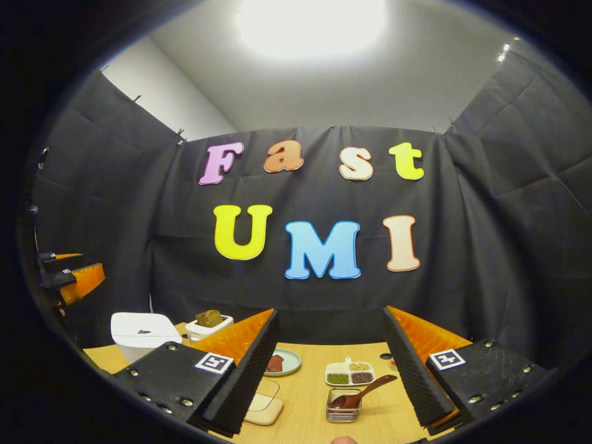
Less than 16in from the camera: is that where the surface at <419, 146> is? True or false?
False.
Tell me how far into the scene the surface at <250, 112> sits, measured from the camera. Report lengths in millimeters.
2395mm.
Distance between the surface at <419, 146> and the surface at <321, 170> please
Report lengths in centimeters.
65.4cm.
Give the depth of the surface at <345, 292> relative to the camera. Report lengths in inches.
33.6in.
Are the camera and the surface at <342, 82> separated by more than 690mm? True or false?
True.
